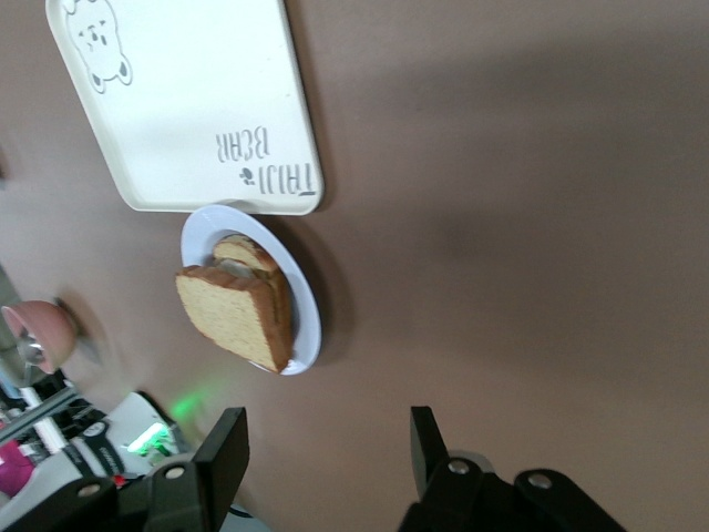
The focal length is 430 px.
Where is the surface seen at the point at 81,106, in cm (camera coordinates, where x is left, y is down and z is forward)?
(38.3, -22.4, 59.0)

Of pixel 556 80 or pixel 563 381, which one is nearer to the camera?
pixel 556 80

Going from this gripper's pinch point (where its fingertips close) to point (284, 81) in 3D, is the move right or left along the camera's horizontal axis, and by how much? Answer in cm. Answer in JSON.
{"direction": "left", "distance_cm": 5.2}

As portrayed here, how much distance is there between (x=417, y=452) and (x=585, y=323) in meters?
0.23

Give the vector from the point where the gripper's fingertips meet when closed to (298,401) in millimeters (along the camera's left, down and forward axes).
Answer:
(72, 129, 439)

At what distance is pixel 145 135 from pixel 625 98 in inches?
19.89

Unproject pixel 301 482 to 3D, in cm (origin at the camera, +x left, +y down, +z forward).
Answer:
(9.3, 36.3, 72.0)

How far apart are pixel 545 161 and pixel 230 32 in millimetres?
291

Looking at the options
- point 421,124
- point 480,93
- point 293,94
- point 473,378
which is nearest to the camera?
point 480,93

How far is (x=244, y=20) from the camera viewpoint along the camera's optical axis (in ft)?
1.20

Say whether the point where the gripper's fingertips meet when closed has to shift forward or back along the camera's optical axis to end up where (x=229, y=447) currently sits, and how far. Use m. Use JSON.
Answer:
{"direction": "back", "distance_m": 0.029}

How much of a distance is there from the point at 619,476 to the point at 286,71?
439mm

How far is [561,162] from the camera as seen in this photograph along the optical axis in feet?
0.90

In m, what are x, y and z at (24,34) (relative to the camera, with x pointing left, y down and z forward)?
(0.460, -0.322, 0.590)

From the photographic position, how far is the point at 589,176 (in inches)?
10.56

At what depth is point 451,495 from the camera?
0.10 meters

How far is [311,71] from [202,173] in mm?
208

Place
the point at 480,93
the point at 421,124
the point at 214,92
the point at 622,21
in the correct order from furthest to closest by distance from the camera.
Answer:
the point at 214,92, the point at 421,124, the point at 480,93, the point at 622,21

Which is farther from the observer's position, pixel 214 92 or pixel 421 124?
pixel 214 92

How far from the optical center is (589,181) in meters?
0.27

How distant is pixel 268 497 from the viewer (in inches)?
33.25

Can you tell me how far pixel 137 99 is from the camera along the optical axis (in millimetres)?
501

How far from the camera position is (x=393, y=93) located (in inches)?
12.55

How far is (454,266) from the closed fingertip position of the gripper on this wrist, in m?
0.22

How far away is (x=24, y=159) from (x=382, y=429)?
81.3 cm

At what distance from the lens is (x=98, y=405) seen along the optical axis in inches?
53.97

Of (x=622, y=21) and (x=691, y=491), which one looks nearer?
(x=622, y=21)
